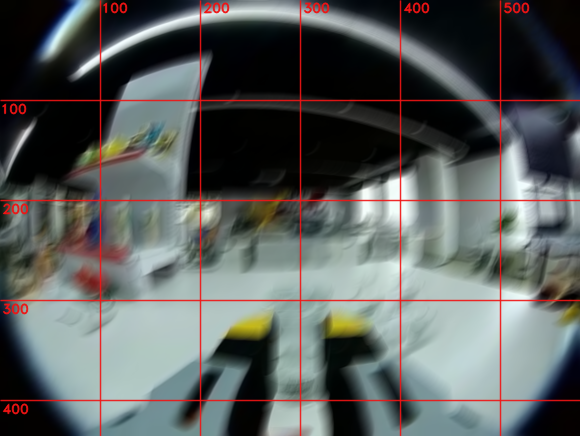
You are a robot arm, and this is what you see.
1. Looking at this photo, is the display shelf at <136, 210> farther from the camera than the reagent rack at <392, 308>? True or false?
True.
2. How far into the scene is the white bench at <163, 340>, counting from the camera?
11.5 in.
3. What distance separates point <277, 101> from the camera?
94.5 in.
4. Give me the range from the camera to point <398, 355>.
10.6 in.
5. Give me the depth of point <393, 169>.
193.6 in.
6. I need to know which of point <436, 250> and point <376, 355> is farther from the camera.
Point <436, 250>.
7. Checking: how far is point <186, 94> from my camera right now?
31.1 in.
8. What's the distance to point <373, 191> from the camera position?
216.4 in.
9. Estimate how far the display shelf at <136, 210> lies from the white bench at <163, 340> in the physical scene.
29.1 in.
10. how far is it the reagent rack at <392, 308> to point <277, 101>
112.9 in.
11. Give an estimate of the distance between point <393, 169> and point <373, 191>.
36.3 in.
